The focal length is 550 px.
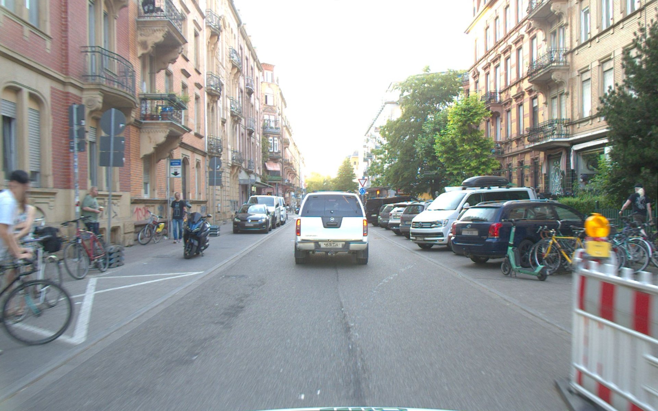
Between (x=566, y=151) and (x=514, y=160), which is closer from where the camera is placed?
(x=566, y=151)

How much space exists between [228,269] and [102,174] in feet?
20.7

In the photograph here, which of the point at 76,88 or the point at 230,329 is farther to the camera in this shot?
the point at 76,88

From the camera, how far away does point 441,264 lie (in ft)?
46.7

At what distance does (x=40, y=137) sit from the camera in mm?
13409

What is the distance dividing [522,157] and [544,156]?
3.70 metres

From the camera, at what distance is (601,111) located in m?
17.9

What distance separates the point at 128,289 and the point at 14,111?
5639 millimetres

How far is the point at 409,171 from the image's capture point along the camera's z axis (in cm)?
4620

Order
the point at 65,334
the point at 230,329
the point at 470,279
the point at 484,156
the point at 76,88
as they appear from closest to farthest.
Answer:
1. the point at 65,334
2. the point at 230,329
3. the point at 470,279
4. the point at 76,88
5. the point at 484,156

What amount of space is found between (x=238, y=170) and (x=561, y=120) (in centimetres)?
2355

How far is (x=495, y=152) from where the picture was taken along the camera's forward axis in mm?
40629

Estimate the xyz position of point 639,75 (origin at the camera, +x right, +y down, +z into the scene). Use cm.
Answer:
(918, -363, 1664)

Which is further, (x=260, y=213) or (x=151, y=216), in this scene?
(x=260, y=213)

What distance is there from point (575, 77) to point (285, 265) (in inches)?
870

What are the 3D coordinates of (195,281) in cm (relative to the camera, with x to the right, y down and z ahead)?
(-268, 146, 1067)

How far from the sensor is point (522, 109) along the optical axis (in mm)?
36995

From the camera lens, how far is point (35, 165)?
43.2 feet

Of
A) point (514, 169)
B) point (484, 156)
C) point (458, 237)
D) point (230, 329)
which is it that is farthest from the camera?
point (514, 169)

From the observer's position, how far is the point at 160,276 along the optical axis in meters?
11.2

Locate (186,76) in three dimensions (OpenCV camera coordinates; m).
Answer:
(-7.32, -5.95, 27.48)

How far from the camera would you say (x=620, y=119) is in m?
17.2

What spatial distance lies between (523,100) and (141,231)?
26.7 m
